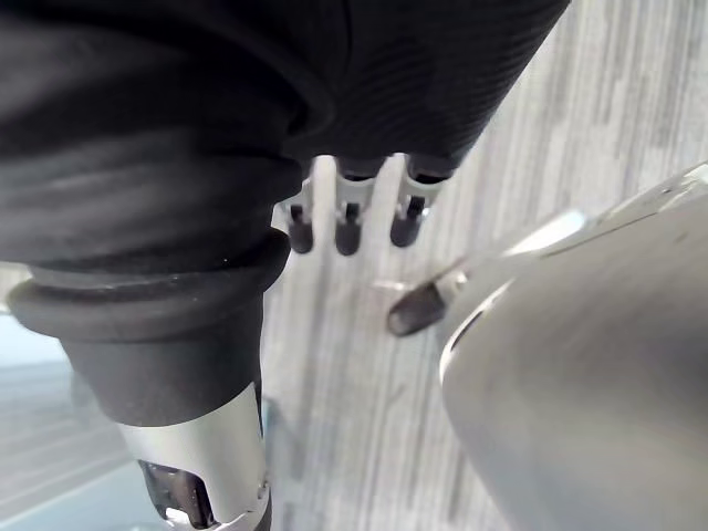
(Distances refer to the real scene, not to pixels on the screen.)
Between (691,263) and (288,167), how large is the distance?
0.367 ft

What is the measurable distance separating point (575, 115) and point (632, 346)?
59.9 centimetres

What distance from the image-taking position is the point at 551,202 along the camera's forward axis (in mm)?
550

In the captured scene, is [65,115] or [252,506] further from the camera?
[252,506]

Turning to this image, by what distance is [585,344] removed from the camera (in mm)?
110

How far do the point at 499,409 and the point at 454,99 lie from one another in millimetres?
120

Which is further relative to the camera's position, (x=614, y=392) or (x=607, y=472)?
(x=614, y=392)

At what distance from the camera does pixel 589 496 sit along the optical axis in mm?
71

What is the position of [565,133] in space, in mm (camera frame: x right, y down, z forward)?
(361, -236, 543)

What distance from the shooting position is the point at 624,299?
0.104 m

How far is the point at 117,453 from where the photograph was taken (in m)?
0.376

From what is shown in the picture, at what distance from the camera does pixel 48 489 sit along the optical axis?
0.305 metres

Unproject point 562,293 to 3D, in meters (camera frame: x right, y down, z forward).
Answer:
(0.085, 0.006, 0.130)

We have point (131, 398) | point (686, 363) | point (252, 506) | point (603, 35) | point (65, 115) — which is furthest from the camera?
point (603, 35)

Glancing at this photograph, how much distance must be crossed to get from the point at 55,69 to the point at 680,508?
14.6 cm

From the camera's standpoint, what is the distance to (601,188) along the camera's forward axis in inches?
20.76

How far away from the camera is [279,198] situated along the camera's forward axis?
2.46 inches

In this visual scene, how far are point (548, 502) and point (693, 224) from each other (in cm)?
9.1

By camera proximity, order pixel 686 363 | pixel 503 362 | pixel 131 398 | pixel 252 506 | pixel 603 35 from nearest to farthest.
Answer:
pixel 131 398
pixel 686 363
pixel 252 506
pixel 503 362
pixel 603 35

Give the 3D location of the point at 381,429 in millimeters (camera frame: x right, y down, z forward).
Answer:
(72, 291, 644)

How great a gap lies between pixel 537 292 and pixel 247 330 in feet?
0.427

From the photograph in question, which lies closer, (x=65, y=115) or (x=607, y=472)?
(x=65, y=115)

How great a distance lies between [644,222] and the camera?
116mm
